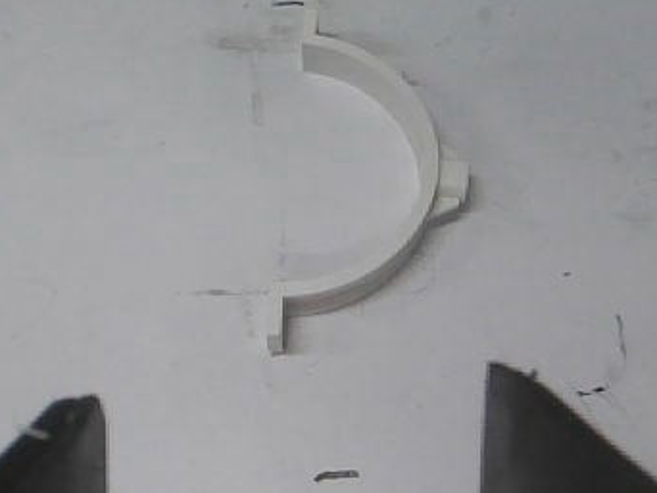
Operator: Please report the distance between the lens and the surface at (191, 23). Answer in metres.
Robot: I'd say 0.427m.
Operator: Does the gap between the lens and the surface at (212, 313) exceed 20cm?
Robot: Yes.
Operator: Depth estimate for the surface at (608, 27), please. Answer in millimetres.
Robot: 428mm, roughly.
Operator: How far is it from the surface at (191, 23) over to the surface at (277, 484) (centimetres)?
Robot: Approximately 21.1cm.
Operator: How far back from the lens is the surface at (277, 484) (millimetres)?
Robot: Estimated at 338mm.
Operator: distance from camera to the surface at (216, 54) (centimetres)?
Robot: Looks like 42.0cm.
